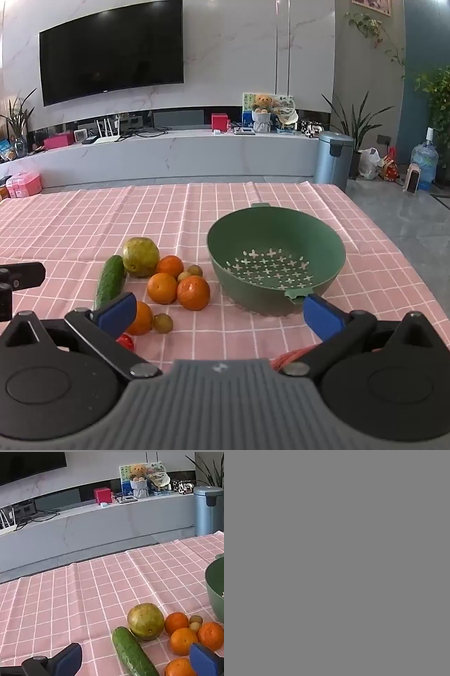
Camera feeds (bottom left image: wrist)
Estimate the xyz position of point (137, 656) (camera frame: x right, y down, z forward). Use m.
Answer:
(0.035, 0.135, 0.315)

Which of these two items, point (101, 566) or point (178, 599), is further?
point (101, 566)

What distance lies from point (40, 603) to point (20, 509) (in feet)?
5.192

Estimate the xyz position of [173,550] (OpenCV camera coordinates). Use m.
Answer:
(0.186, -0.042, 0.682)

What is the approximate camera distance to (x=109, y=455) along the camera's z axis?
1.849 m

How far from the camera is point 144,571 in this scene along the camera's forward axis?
0.598 metres

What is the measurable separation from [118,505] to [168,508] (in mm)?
429

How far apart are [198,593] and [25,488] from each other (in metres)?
1.814

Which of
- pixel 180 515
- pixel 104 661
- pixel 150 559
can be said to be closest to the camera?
pixel 104 661

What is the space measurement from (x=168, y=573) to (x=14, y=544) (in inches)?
60.18

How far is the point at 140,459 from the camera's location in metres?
1.910

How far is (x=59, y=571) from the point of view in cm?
68.2

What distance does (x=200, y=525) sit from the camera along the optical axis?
1704 millimetres

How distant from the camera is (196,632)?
0.347 m

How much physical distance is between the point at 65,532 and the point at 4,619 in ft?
4.452

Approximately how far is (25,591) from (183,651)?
1.536 ft

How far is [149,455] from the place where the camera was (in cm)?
190.2

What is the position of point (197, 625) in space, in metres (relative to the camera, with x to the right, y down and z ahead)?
(0.142, 0.100, 0.355)

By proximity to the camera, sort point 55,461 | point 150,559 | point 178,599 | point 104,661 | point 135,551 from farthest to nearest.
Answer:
point 55,461, point 135,551, point 150,559, point 178,599, point 104,661

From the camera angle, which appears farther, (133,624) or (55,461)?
(55,461)

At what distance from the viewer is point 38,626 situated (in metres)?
0.470

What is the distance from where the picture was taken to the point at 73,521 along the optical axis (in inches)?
70.24

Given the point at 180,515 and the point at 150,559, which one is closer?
the point at 150,559
